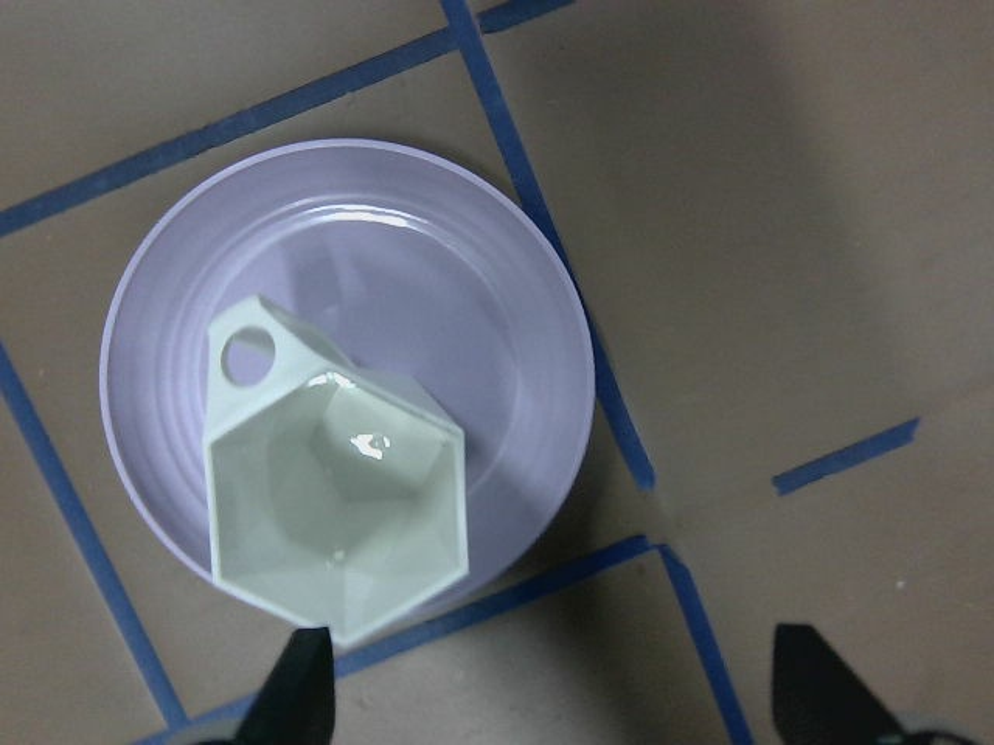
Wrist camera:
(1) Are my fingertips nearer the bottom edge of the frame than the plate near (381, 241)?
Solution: Yes.
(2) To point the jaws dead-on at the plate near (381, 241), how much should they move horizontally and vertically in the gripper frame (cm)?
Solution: It's 6.5 centimeters to the left and 9.9 centimeters up in the gripper's frame.
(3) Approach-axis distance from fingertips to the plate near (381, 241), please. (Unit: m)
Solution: That'd be 0.165 meters.
